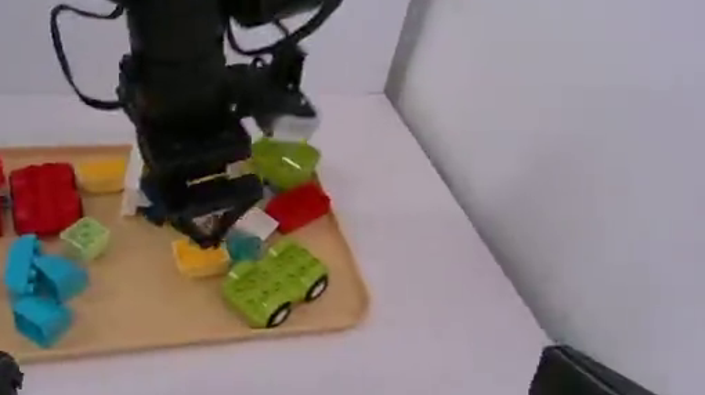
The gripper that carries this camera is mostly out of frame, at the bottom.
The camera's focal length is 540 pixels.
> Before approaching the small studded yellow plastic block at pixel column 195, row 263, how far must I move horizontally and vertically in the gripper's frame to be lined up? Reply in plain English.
Go 75 millimetres left and 210 millimetres down.
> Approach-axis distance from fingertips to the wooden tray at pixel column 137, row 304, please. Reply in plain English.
307 millimetres forward.
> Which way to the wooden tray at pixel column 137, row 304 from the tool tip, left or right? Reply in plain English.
Confirmed: left.
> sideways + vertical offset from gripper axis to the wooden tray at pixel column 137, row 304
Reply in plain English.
Move the gripper 122 millimetres left and 231 millimetres down.
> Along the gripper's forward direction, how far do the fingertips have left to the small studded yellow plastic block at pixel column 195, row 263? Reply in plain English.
About 340 millimetres, forward only.
